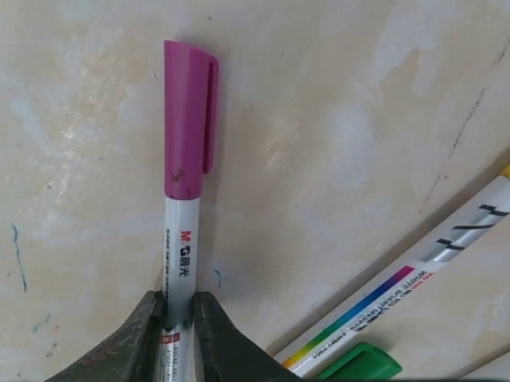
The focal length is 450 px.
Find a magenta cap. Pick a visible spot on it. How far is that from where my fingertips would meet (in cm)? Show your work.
Where the fingertips would meet: pixel (180, 296), depth ≈ 14.9 cm
Magenta cap: pixel (190, 69), depth ≈ 11.5 cm
Forward = object depth − fingertip depth = 11.5 − 14.9 = -3.4 cm
Right of the fingertips ≈ 0.3 cm
Down from the fingertips ≈ -6.2 cm
Total distance = √(forward² + right² + down²) = √((-3.4)² + 0.3² + (-6.2)²) = 7.1 cm
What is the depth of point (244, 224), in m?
0.142
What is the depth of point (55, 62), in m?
0.125
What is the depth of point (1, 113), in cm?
13.1
